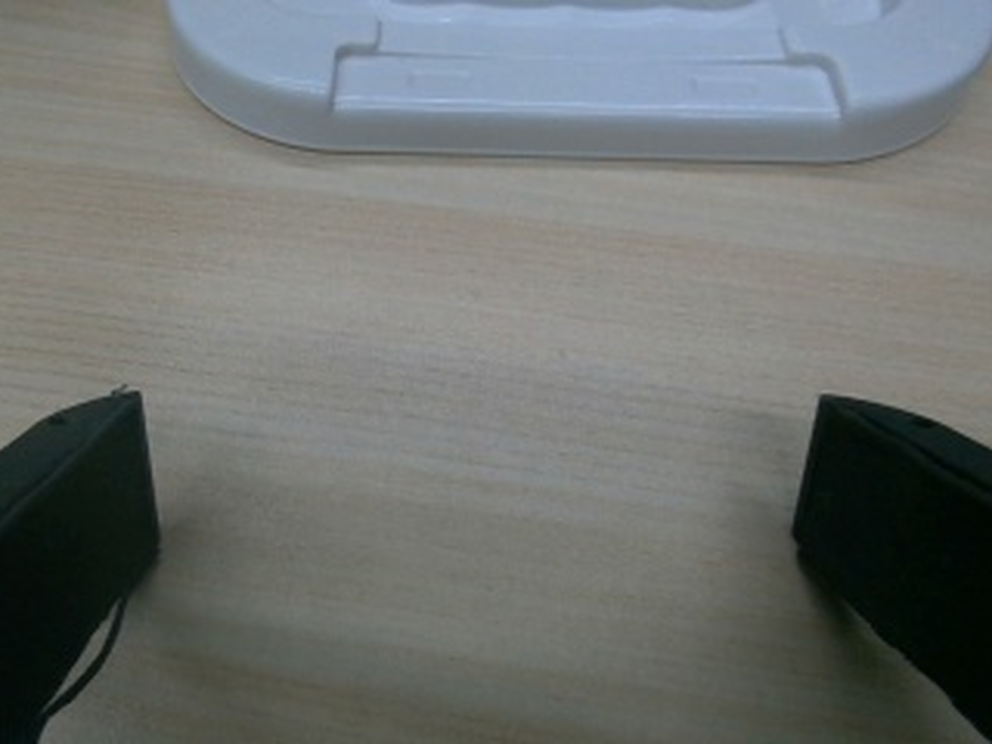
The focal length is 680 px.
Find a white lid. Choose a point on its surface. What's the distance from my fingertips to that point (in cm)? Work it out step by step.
Where the fingertips would meet: pixel (464, 410), depth ~ 11.2 cm
White lid: pixel (593, 79), depth ~ 12.7 cm
Ahead = object depth - fingertip depth = 12.7 - 11.2 = 1.5 cm
Right of the fingertips ~ 2.6 cm
Down from the fingertips ~ -6.2 cm
Distance = sqrt(ahead**2 + right**2 + down**2) = sqrt(1.5**2 + 2.6**2 + (-6.2)**2) = 6.9 cm
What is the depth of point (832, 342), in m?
0.112
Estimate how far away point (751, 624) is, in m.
0.091
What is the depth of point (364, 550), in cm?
9.7
